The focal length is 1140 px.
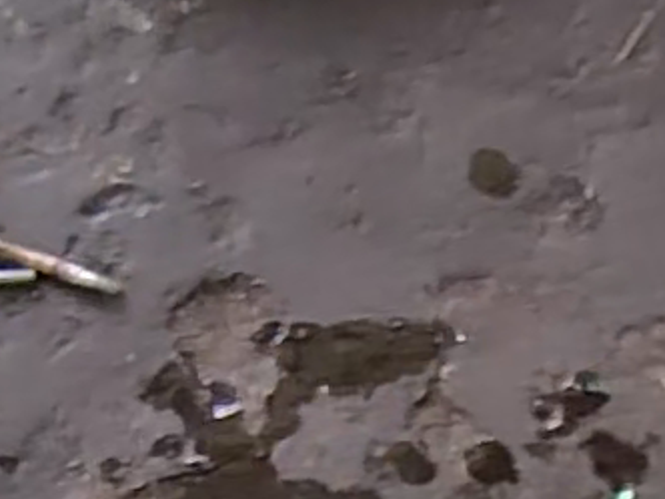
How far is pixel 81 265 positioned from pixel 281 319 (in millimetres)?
65

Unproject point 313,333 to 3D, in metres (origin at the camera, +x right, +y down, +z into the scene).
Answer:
(-0.006, 0.026, 0.357)

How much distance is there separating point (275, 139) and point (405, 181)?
0.043m

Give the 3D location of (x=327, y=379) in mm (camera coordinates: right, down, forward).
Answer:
(-2, 40, 357)

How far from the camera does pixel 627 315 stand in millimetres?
378

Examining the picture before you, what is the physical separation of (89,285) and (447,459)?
0.124 meters

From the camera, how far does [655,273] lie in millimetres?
381

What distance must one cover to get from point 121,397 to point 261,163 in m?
0.084

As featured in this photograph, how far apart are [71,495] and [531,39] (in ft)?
0.669

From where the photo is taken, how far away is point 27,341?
0.337 metres

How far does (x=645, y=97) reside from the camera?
0.384 metres

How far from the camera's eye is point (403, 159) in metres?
0.365

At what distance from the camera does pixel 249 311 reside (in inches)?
14.00

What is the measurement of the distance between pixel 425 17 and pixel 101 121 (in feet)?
0.357

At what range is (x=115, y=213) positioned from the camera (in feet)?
1.128

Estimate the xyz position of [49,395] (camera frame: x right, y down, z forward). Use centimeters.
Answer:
(-8.6, 4.4, 33.8)

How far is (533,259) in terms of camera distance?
1.223ft

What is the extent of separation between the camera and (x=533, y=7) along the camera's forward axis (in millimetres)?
380
